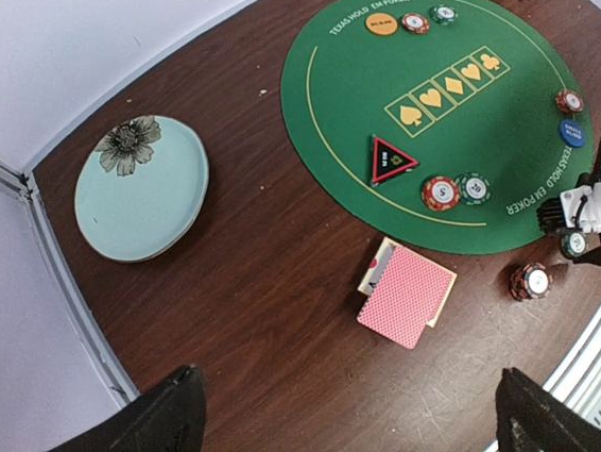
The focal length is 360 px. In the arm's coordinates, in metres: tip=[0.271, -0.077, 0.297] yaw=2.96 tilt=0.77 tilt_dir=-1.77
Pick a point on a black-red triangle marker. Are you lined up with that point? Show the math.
Black-red triangle marker: pixel (393, 162)
Spot straight below the gripper: (344, 348)
Error right in the image: about 0.057 m
Error up in the image: about 0.213 m
Image right, in the arm's axes = (cos(yaw), sin(yaw)) = (cos(2.96), sin(2.96)) = (-0.984, 0.181)
Image up, in the arm's axes = (-sin(yaw), cos(yaw)) = (-0.181, -0.984)
Move = error right * image right + error up * image up = 0.057 * (-0.984, 0.181) + 0.213 * (-0.181, -0.984) = (-0.095, -0.199) m
New position = tip + move = (0.271, -0.077) + (-0.095, -0.199) = (0.176, -0.276) m
Distance to move = sqrt((-0.095)^2 + (-0.199)^2) = 0.221 m
Lined up (within 0.02 m)? 0.221 >= 0.02, so no
